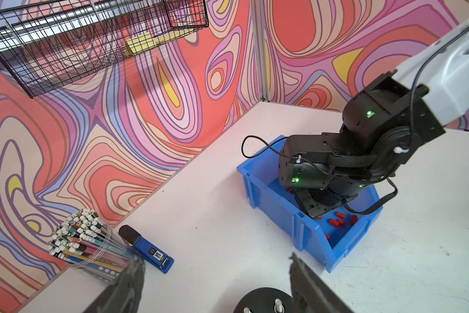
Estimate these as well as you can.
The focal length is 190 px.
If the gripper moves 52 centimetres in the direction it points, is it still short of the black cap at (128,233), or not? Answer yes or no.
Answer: no
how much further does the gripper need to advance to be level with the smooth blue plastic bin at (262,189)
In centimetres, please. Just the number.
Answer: 26.5
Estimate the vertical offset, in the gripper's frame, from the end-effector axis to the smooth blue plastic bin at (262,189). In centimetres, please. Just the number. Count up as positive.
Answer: -14.2
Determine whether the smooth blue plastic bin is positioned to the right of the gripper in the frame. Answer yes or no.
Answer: yes
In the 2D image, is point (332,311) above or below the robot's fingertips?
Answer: below
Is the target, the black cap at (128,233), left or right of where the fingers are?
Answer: left
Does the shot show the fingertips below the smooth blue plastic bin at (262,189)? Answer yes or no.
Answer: yes
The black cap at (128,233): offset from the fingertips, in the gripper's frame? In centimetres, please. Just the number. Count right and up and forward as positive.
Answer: [-20.6, -26.8, 27.5]
